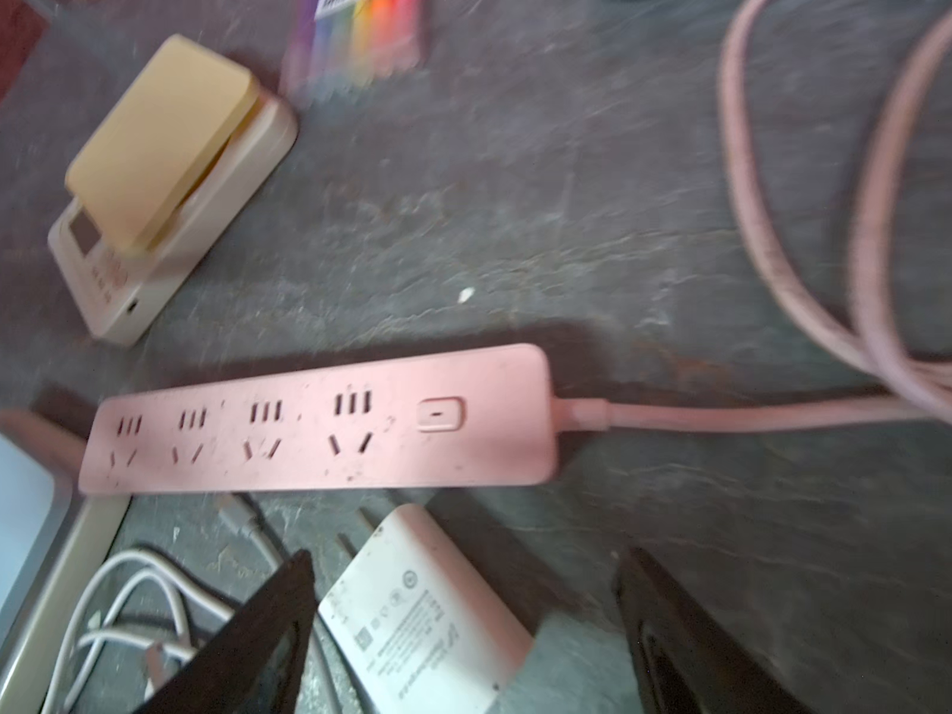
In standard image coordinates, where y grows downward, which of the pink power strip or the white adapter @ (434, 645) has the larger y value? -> The white adapter
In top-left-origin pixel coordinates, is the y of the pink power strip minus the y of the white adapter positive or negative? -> Negative
